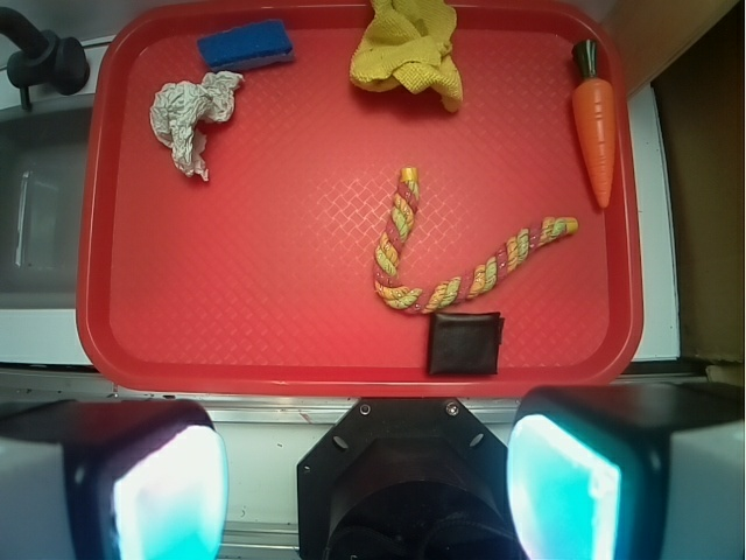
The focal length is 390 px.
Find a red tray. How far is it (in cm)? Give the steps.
Position in the image: (349, 351)
Edges: (85, 198), (634, 198)
Apparent size = 634 - 85 = 549 px
Actual size ≈ 42.4 cm
Distance = focal length × actual size / apparent size = 390 × 42.4 / 549 = 30.1 cm
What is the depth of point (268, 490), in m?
0.291
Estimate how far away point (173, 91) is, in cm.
28.1
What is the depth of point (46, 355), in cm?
31.3
